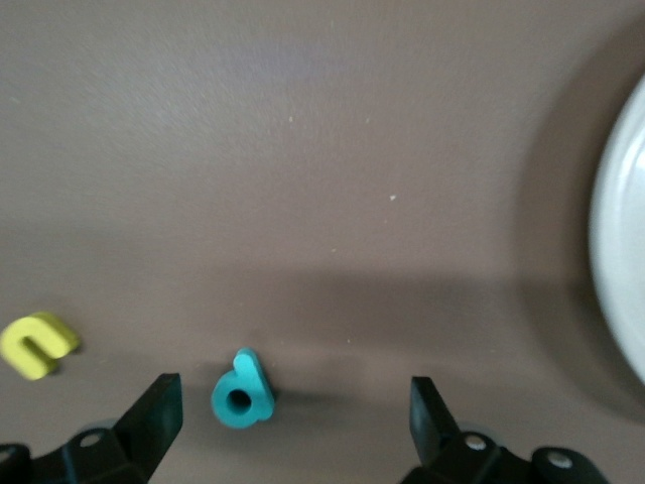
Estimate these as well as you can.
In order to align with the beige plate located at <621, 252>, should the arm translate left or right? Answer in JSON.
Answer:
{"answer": "right"}
